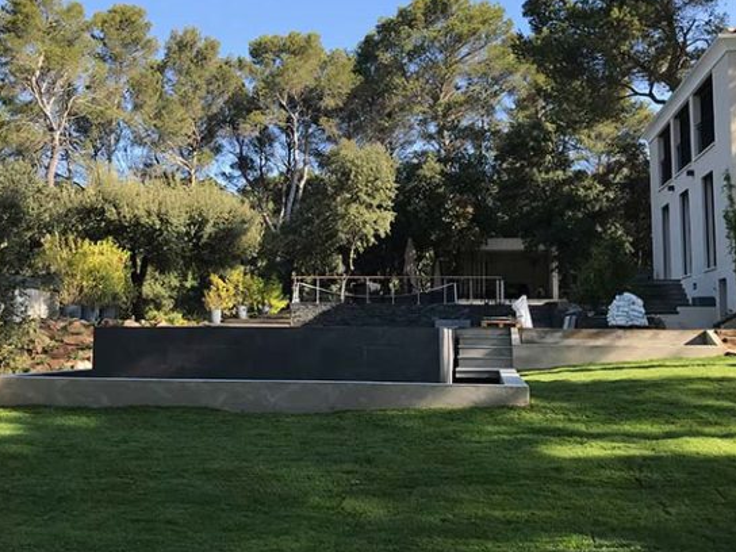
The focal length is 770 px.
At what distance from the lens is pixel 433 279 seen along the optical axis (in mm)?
37391

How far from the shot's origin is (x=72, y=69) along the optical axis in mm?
33591

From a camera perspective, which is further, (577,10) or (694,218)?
(577,10)

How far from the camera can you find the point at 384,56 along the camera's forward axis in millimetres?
37014

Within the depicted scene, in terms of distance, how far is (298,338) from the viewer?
31.2 feet

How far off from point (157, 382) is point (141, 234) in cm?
1484

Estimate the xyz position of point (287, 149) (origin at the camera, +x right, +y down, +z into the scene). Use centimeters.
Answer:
(-434, -682, 4146)

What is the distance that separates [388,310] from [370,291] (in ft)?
24.1

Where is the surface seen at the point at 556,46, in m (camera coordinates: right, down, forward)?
(5.86, -7.13, 23.96)

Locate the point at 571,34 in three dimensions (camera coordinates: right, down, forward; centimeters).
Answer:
(629, -747, 2385)

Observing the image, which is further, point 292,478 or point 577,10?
point 577,10

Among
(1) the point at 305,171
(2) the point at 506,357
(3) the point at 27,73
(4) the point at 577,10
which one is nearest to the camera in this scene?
(2) the point at 506,357

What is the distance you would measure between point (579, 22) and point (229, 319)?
48.7ft

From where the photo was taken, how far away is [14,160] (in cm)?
2907

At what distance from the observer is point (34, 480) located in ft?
18.4

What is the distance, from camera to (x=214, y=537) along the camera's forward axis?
14.3ft

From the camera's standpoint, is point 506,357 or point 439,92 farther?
point 439,92

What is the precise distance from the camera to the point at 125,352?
32.0 feet

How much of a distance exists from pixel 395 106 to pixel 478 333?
87.8ft

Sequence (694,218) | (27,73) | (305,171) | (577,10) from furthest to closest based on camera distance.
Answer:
(305,171), (27,73), (577,10), (694,218)

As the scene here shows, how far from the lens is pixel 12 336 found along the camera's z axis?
7550 mm

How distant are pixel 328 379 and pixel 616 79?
18299 mm

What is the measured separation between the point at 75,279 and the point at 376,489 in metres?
15.2
